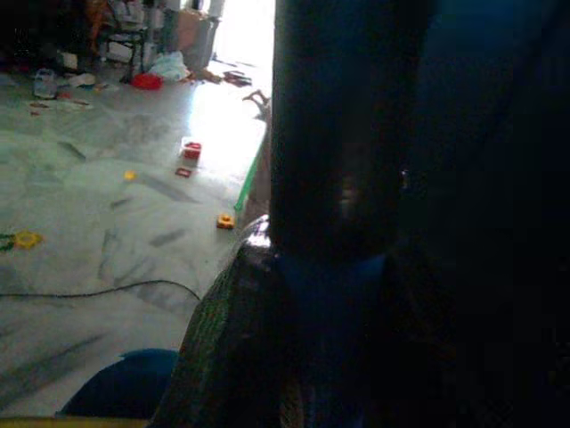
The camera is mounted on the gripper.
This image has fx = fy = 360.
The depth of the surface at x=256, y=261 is 2.7 inches.
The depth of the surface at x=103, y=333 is 37.6 inches.
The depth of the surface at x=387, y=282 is 2.7 inches.
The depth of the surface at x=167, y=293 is 44.4 inches.
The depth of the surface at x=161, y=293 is 44.1 inches.
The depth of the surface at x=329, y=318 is 2.7 inches.
